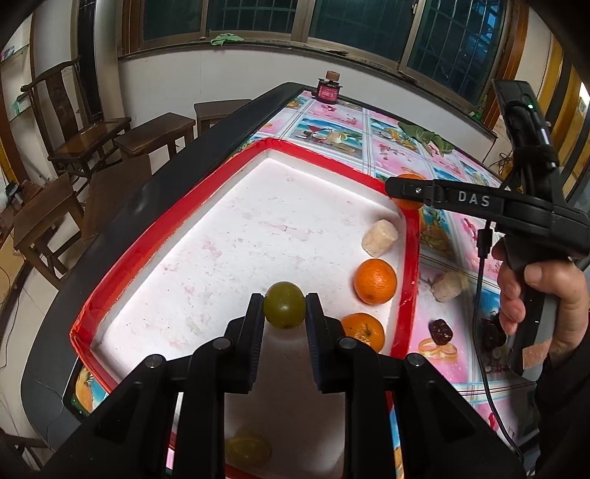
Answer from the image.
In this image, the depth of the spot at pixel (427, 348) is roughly 6.1 inches.
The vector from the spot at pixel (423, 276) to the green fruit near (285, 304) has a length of 7.0 inches.
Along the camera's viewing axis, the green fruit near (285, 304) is 4.3 inches out.
